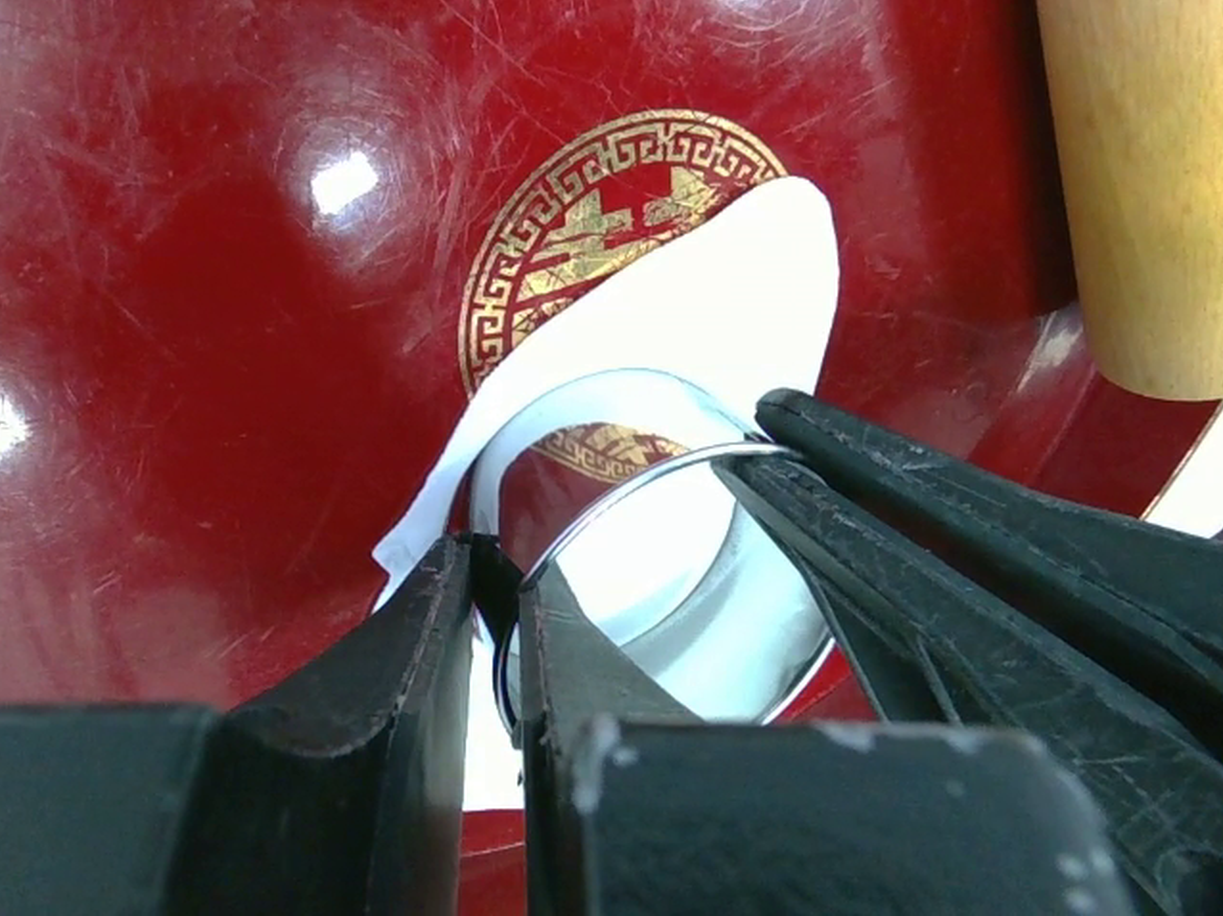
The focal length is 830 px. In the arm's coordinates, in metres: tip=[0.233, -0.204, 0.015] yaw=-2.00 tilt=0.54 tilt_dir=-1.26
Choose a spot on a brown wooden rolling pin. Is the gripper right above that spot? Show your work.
Brown wooden rolling pin: pixel (1193, 77)
Going straight down, the gripper lands at: (473, 523)
Gap right in the image ≈ 0.108 m
Gap up in the image ≈ 0.078 m
Image right, in the arm's axes = (cos(yaw), sin(yaw)) = (cos(-2.00), sin(-2.00)) = (-0.416, -0.909)
Image up, in the arm's axes = (-sin(yaw), cos(yaw)) = (0.909, -0.416)
Move = gap right · image right + gap up · image up = 0.108 · (-0.416, -0.909) + 0.078 · (0.909, -0.416) = (0.026, -0.131) m
Goal = tip + move = (0.233, -0.204) + (0.026, -0.131) = (0.259, -0.335) m
Distance to move = √(0.026² + (-0.131)²) = 0.134 m
Lined up (within 0.02 m)? 0.134 ≥ 0.02, so no
